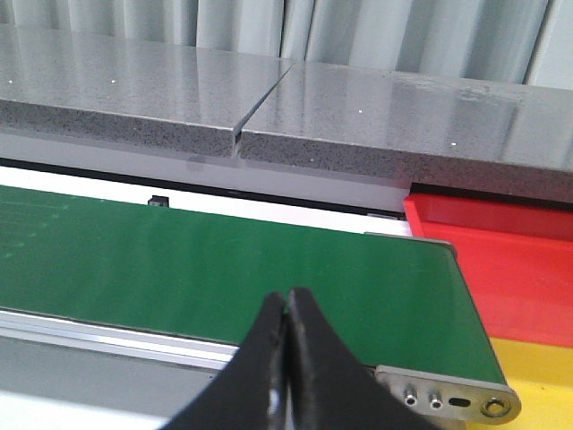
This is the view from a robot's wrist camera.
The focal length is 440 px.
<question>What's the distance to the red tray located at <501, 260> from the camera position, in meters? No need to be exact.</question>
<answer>0.50 meters</answer>
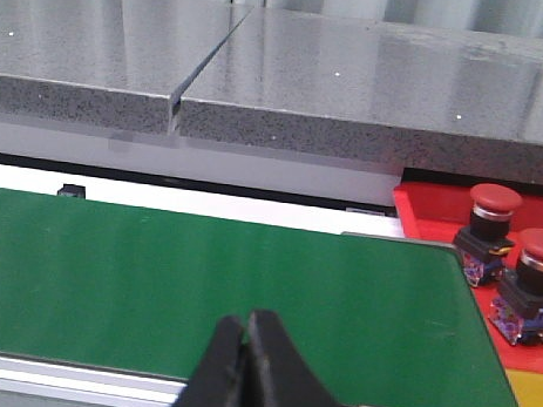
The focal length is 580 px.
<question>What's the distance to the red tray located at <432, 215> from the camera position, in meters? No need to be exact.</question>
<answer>0.57 meters</answer>
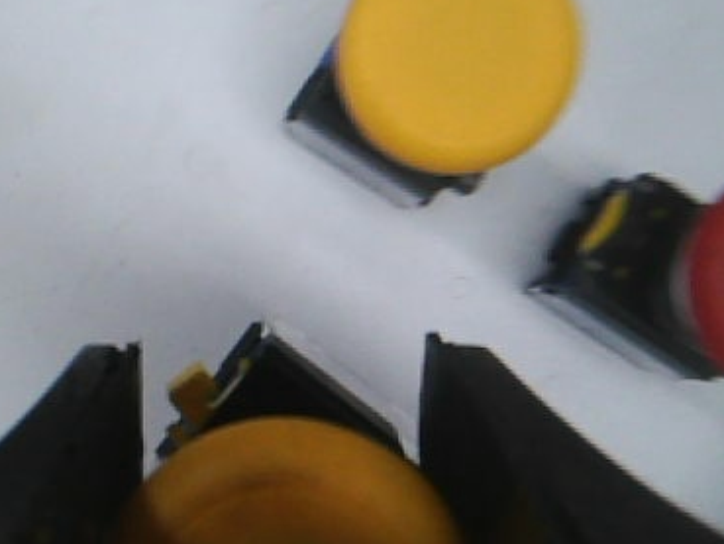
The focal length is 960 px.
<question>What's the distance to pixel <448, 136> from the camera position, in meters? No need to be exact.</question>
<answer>0.14 meters</answer>
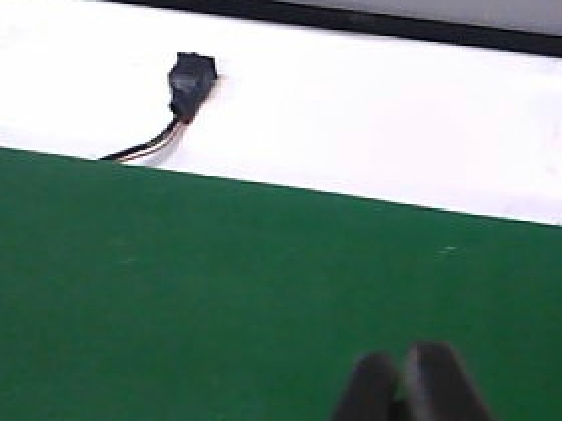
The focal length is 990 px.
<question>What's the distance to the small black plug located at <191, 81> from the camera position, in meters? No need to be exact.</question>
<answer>0.52 meters</answer>
